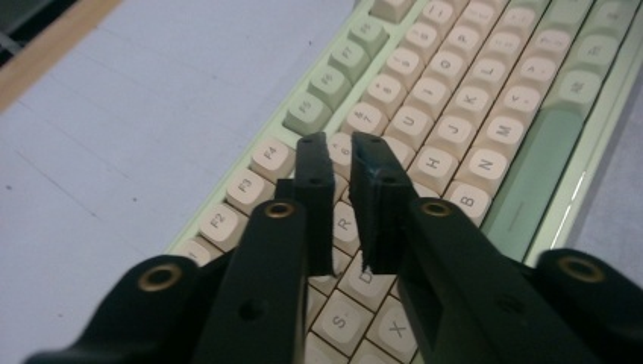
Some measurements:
The estimated distance from the surface at (595, 93) to the surface at (6, 229) is thirty-four centimetres.
The estimated distance from the surface at (355, 123) to the surface at (264, 31) is fourteen centimetres.
The estimated distance from the surface at (155, 304) to the surface at (232, 14) is twenty-six centimetres.
The surface at (355, 123) is at a depth of fifteen centimetres.
In this image, the depth of the surface at (6, 229) is roughly twenty-one centimetres.
The image puts the surface at (354, 17) at a depth of nineteen centimetres.
